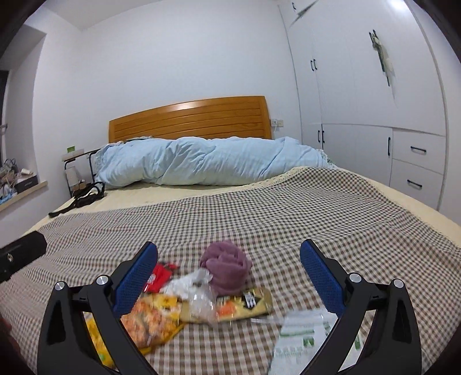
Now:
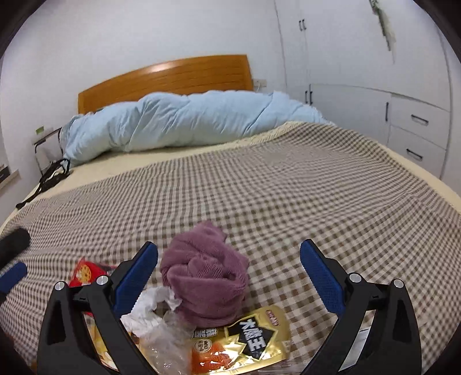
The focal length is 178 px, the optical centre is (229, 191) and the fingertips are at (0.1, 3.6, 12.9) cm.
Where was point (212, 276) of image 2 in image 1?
[230, 263]
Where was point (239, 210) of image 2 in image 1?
[249, 235]
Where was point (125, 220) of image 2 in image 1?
[169, 238]
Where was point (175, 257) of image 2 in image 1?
[211, 254]
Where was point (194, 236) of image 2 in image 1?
[222, 244]
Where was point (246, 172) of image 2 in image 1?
[258, 209]
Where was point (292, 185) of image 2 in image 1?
[289, 219]
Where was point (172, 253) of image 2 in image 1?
[209, 252]
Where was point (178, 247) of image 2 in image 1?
[213, 249]
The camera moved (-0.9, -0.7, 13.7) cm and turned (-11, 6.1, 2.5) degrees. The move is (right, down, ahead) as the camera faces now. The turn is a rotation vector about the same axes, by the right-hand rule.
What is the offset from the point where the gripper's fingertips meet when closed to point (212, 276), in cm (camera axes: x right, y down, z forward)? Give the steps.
In image 1: (230, 263)
Lens distortion: small
Corrected for the turn = (230, 263) rotated by (11, -6.1, -2.5) degrees = (214, 226)
Disparity in y = 226 − 276 = -50 px
Pixels from centre = 226 − 191 = 35 px
Depth = (focal length × move down − pixels from centre × move ahead) ÷ disparity = (178 × (-0.7) − 35 × 13.7) ÷ (-50) = (-124.6 − 479.5) ÷ (-50) = -604.1 ÷ (-50) = 12.1 cm
Right of the camera ≈ -1.2 cm
Down from the camera ≈ 6.4 cm
Offset = (right, down, depth) − fingertips = (-1.2, 6.4, 12.1) − (0.1, 3.6, 12.9) = (-1.3, 2.8, -0.8) cm
Would closing now pinch that exact spot? no
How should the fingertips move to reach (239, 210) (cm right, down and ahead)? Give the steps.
In image 1: (249, 235)
Lens distortion: too large to triangulate
Depth ≈ 25.9 cm
Right of the camera = (x − centre x) × depth ÷ focal length = (239 − 229) × 25.9 ÷ 178 = 1.5 cm
Down from the camera = (y − centre y) × depth ÷ focal length = (210 − 191) × 25.9 ÷ 178 = 2.8 cm
Offset = (right, down, depth) − fingertips = (1.5, 2.8, 25.9) − (0.1, 3.6, 12.9) = (1.4, -0.8, 13.0) cm
Would closing now pinch that exact spot? no
